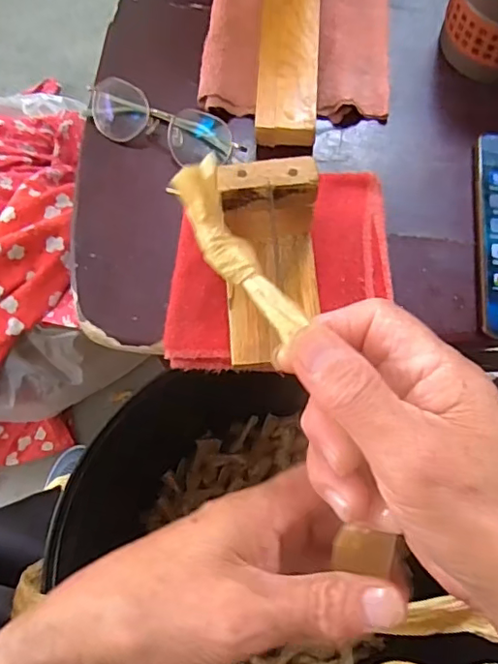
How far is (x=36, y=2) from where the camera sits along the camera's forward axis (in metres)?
1.092

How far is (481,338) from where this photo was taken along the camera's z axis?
0.373m

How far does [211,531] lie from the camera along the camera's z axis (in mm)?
234

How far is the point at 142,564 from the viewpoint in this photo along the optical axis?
0.232 meters

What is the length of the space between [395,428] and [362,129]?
1.025 feet

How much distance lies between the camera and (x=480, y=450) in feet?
0.616

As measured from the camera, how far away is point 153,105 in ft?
1.399

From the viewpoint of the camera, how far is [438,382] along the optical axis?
0.202 m

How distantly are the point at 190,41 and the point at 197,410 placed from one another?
369mm

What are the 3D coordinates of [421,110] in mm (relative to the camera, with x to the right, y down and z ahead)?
(138, -177, 438)

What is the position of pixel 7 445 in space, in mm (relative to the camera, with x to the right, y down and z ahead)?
(-334, 157, 780)

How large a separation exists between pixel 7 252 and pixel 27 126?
255 millimetres

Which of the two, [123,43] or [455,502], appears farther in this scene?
[123,43]

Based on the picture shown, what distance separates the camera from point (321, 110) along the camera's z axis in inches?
16.98

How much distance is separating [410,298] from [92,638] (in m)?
0.275

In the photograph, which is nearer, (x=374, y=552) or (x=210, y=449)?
(x=374, y=552)

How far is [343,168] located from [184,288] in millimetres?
155

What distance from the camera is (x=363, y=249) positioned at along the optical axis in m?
0.392

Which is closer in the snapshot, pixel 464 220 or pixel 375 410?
pixel 375 410

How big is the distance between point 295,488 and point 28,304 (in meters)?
0.498

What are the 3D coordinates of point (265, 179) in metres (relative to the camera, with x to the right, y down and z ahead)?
(0.010, -0.089, 0.323)

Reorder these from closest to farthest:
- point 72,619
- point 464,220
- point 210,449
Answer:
point 72,619 → point 464,220 → point 210,449

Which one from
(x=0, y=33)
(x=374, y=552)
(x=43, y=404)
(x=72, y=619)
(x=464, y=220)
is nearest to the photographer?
(x=72, y=619)
